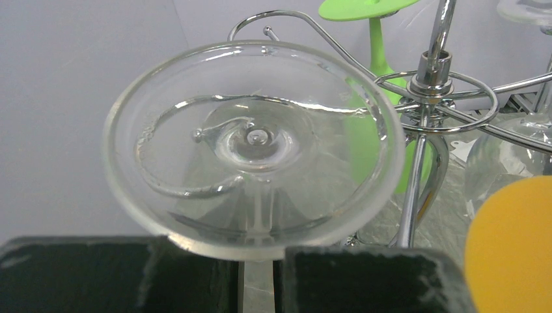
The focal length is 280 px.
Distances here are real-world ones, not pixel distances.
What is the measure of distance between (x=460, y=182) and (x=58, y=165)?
57.4 cm

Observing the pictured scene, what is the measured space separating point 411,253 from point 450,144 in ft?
1.959

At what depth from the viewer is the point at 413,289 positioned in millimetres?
31

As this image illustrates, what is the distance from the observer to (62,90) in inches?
12.03

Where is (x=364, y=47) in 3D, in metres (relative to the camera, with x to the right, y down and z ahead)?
(0.184, -0.226, 0.574)

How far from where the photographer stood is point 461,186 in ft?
1.530

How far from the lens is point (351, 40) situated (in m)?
0.566

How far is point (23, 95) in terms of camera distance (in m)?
0.264

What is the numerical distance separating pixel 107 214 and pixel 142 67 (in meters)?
0.232

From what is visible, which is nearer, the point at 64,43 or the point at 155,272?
the point at 155,272

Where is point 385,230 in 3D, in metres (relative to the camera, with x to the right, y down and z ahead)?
(0.168, 0.110, 0.429)

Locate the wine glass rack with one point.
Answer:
(429, 66)

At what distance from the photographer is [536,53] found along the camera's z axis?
56.1 cm

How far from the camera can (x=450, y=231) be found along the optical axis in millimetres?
412

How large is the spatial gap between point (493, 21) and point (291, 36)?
381 millimetres

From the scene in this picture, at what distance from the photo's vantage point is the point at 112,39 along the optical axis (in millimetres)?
384

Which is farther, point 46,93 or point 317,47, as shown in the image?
point 317,47

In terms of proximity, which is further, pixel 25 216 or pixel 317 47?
pixel 317 47
